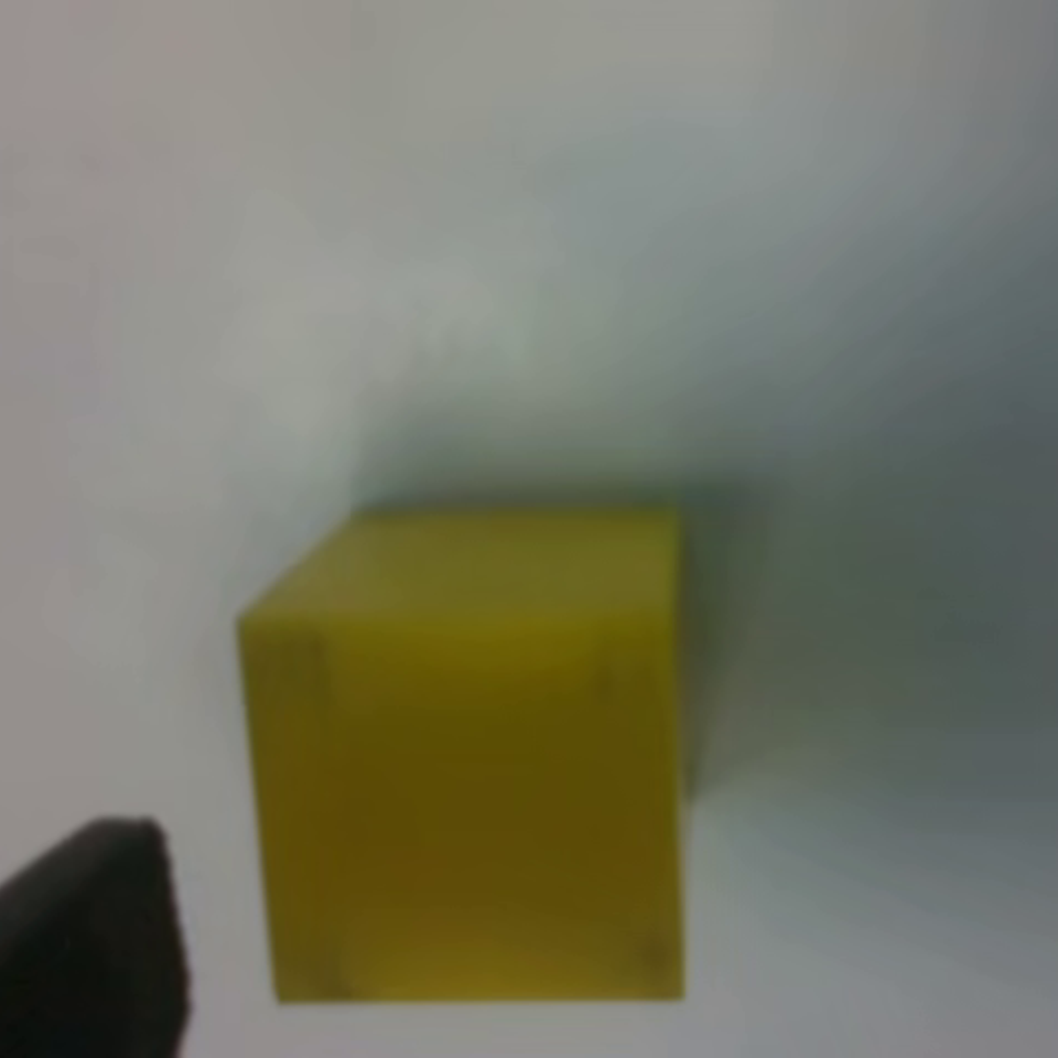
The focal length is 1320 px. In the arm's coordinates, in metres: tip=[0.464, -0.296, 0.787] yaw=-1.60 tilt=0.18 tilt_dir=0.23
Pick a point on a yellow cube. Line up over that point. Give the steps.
Yellow cube: pixel (468, 759)
Going straight down, the gripper lands at: (680, 861)
Gap right in the image ~ -0.019 m
Gap up in the image ~ 0.010 m
Image right, in the arm's axes = (cos(yaw), sin(yaw)) = (cos(-1.60), sin(-1.60)) = (-0.029, -1.000)
Image up, in the arm's axes = (-sin(yaw), cos(yaw)) = (1.000, -0.029)
Move = gap right * image right + gap up * image up = -0.019 * (-0.029, -1.000) + 0.010 * (1.000, -0.029) = (0.011, 0.019) m
Target = tip + move = (0.464, -0.296) + (0.011, 0.019) = (0.475, -0.277) m
Length of the move = sqrt(0.011**2 + 0.019**2) = 0.022 m
Lined up before the move (within 0.02 m)? 0.022 >= 0.02, so no
